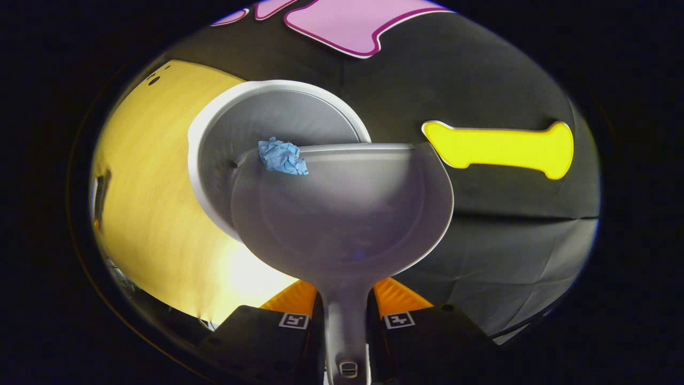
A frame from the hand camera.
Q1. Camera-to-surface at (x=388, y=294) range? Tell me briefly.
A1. 0.093 m, roughly.

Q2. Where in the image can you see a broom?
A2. I can't see the broom here.

